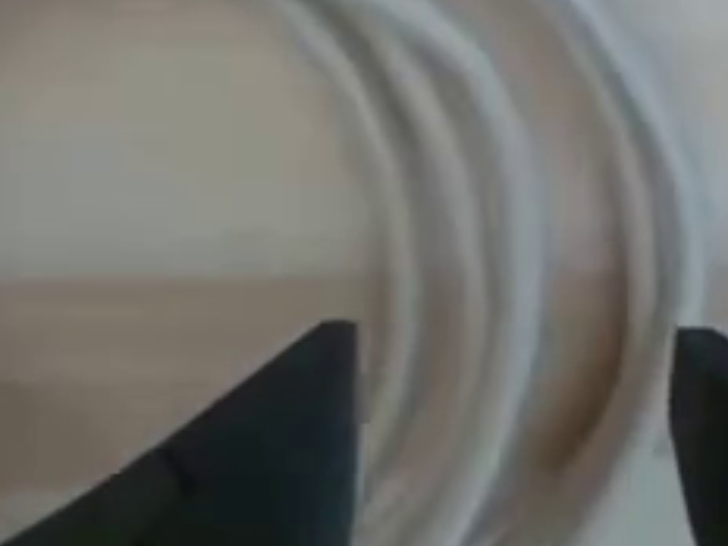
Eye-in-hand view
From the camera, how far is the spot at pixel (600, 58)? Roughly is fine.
17 cm
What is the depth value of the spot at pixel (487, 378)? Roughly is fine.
19 cm
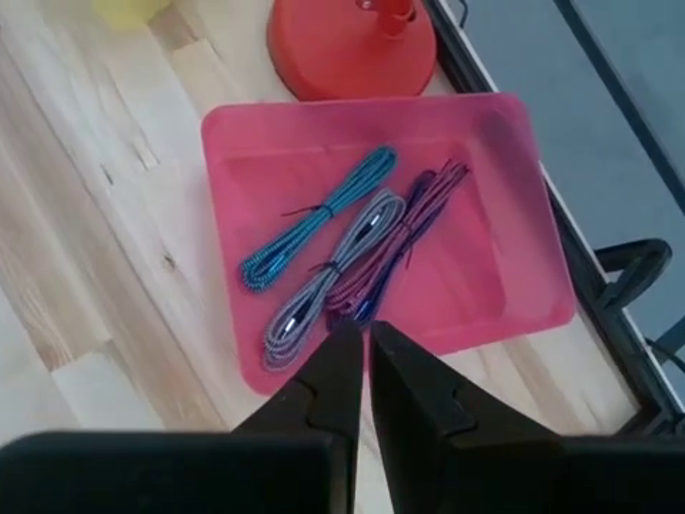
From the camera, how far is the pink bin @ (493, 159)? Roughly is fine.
41 cm
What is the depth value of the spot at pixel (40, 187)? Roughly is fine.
31 cm
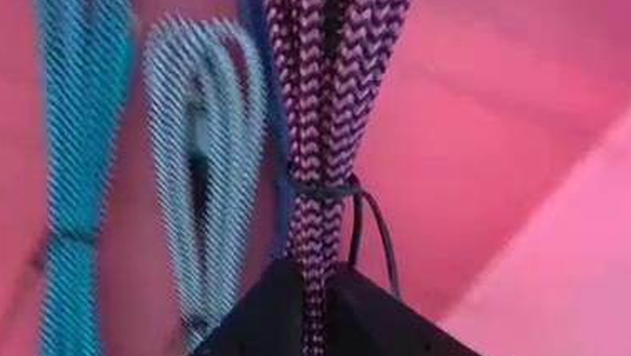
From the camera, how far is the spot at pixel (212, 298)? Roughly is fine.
15 cm
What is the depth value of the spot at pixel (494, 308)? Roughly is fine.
18 cm
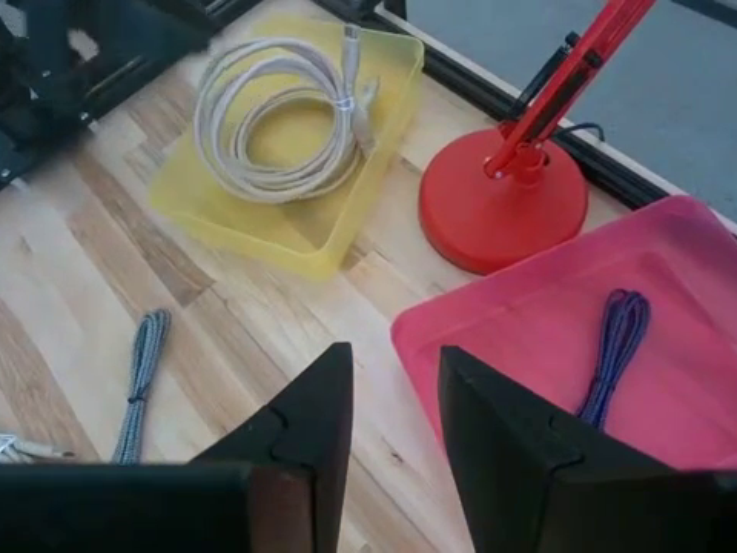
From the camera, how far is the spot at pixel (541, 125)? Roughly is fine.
38 cm
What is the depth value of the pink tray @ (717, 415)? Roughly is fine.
37 cm
